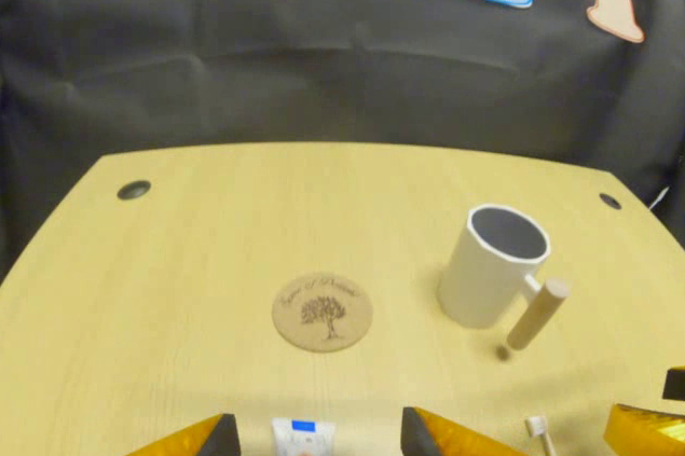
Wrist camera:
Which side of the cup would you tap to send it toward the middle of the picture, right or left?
right

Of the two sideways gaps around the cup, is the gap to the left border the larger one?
yes

